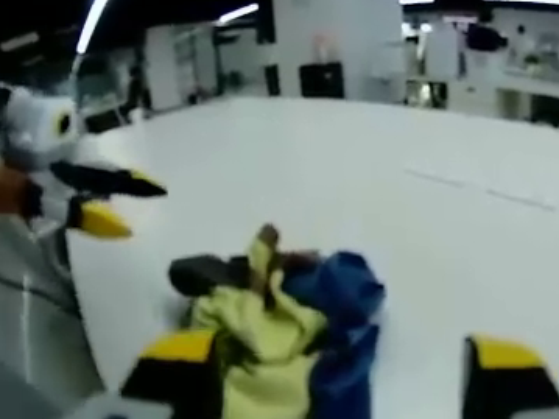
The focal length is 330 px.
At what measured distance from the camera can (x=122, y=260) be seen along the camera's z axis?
16.63 inches

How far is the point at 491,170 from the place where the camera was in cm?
52.9

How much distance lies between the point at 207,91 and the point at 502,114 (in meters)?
5.228

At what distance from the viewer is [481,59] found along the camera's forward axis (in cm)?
190.1

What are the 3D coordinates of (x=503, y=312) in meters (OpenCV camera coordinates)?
(0.201, 0.101, 0.240)

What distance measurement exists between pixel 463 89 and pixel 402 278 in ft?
7.548

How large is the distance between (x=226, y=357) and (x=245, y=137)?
2.672 ft

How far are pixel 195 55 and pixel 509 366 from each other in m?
6.450

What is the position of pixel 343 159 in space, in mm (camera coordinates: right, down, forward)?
(136, -106, 683)

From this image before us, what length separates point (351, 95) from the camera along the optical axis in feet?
9.295

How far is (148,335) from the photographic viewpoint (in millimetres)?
290

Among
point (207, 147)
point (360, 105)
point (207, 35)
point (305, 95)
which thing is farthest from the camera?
point (207, 35)

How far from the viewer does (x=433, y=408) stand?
0.591 ft

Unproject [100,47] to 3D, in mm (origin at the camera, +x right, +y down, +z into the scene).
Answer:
(-3318, -2720, 4660)

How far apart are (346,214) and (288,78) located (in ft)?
10.133

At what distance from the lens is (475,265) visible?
308 millimetres

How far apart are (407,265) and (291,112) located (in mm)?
1053

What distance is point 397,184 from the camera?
532mm

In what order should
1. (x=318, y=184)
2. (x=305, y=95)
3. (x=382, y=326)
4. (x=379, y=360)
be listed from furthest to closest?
(x=305, y=95), (x=318, y=184), (x=382, y=326), (x=379, y=360)

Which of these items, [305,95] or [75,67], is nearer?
[305,95]

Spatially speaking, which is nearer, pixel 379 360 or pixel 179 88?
pixel 379 360

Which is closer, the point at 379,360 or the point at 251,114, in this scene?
the point at 379,360

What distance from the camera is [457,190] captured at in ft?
1.566
